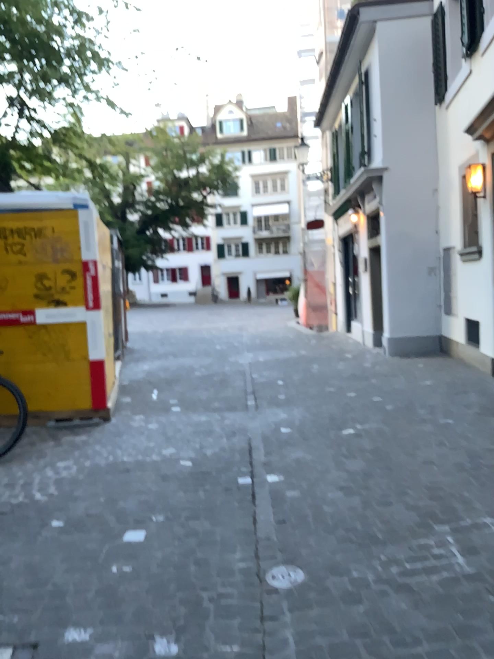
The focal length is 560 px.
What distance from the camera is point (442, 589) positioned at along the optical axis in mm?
2293

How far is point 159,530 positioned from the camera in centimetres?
310

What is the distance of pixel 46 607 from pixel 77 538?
686mm

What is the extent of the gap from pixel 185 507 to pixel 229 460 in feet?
3.05

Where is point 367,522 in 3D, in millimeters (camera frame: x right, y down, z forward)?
(655, 1075, 2982)

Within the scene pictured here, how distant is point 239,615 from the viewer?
2.25 m

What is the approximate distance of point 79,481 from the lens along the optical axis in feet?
13.1

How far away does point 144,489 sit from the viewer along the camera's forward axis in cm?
379

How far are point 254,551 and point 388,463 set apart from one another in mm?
1468

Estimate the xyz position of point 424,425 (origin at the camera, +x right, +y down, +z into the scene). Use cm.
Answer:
(153, 88, 477)

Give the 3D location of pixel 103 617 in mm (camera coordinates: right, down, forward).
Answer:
(-582, 1203, 2262)

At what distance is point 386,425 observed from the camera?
16.0ft

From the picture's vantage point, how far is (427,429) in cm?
461

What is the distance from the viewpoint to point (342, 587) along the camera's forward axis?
239 centimetres

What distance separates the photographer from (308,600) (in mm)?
2322
